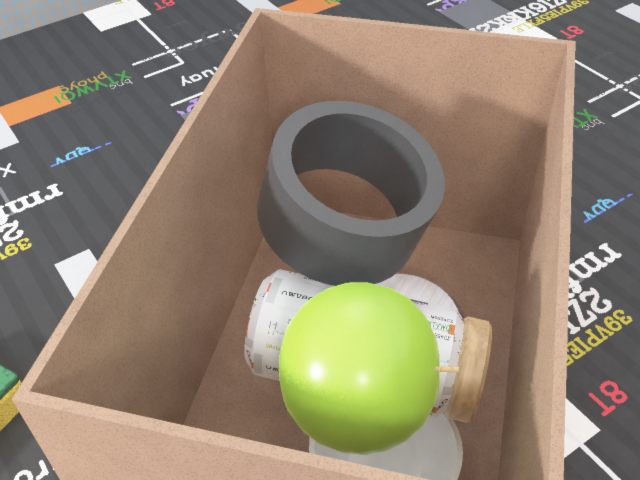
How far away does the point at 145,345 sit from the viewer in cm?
37.9

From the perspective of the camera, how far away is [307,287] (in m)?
0.401

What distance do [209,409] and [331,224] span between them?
166mm

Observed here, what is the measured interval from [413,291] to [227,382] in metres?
0.134

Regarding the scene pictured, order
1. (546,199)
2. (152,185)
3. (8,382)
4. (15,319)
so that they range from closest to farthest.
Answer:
1. (152,185)
2. (546,199)
3. (8,382)
4. (15,319)

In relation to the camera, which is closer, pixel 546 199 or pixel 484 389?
pixel 546 199

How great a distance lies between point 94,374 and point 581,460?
0.285m

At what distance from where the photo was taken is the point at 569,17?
0.789 m

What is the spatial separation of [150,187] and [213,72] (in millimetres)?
401

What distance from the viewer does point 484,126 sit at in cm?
49.3

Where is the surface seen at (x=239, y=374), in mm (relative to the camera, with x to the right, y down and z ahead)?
(-52, 87, 480)

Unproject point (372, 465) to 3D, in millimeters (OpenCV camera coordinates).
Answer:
(31, 131, 429)

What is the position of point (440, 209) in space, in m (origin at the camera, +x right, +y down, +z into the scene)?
(0.091, -0.023, 0.555)

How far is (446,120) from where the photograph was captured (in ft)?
1.631

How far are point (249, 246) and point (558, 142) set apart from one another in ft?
0.765

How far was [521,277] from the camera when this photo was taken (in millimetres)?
490

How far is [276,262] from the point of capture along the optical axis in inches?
21.59

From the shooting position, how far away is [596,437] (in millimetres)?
446

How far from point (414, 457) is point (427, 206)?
15.1cm

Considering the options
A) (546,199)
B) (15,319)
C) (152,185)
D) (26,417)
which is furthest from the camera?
(15,319)

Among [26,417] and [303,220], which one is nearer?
[26,417]

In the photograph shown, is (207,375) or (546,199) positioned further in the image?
(207,375)

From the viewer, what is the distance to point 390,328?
313mm
